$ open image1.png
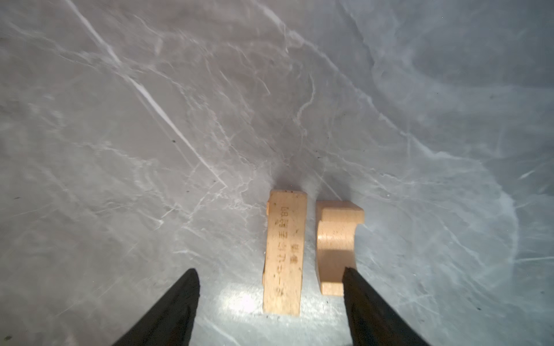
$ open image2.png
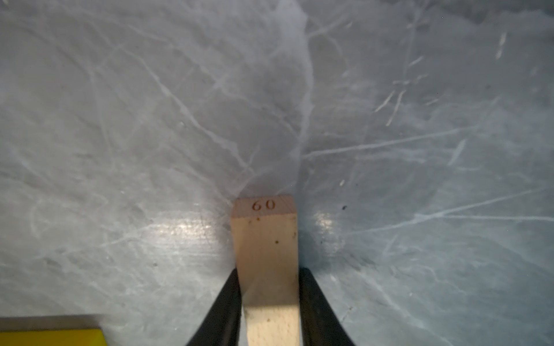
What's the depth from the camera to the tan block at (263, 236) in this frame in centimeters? About 7.3 cm from the camera.
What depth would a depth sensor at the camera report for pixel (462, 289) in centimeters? It's about 10.6 cm away.
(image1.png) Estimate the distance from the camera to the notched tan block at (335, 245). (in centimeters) About 15.7 cm.
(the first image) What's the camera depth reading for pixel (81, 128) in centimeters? 18.9 cm, roughly.
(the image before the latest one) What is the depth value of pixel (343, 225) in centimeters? 15.3 cm, roughly.
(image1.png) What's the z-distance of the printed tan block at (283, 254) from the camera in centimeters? About 12.7 cm from the camera.
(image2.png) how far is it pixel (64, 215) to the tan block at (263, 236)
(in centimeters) Just about 8.6 cm.
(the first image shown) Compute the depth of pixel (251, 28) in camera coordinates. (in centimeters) Pixel (251, 28) sits about 17.2 cm away.
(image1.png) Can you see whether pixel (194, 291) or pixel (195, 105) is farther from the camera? Pixel (195, 105).
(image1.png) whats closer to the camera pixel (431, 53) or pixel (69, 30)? Going with pixel (431, 53).
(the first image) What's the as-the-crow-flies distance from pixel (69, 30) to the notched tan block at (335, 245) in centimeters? About 31.1 cm.
